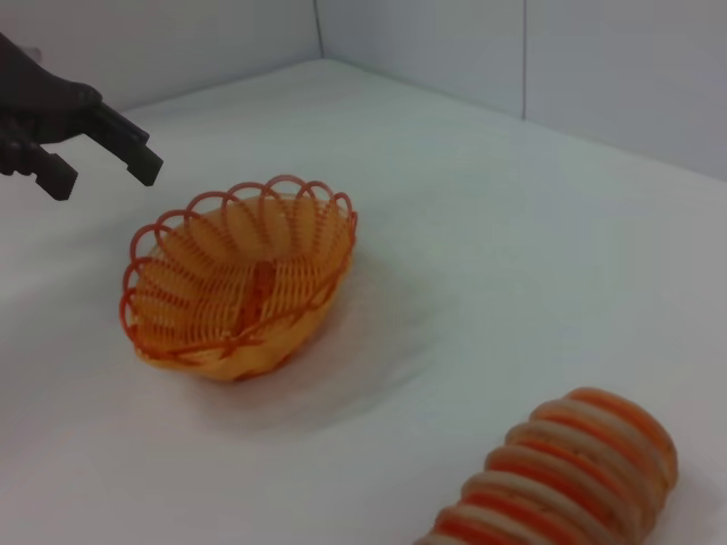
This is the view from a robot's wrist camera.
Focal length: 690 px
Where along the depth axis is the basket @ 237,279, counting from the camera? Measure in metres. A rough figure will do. 0.43 metres
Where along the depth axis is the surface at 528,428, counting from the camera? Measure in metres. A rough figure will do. 0.26 metres
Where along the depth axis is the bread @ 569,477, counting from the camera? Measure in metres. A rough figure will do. 0.24 metres
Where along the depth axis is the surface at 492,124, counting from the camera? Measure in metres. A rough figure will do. 0.64 metres
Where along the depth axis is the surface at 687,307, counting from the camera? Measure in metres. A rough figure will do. 0.38 metres
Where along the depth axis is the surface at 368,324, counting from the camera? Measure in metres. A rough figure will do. 0.40 metres
